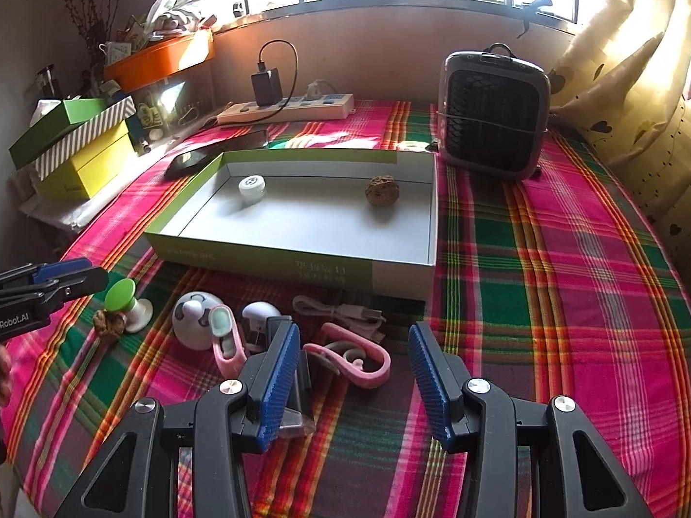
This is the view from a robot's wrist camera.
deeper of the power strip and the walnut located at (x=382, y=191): power strip
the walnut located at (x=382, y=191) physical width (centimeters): 3
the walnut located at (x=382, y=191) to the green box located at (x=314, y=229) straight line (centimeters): 7
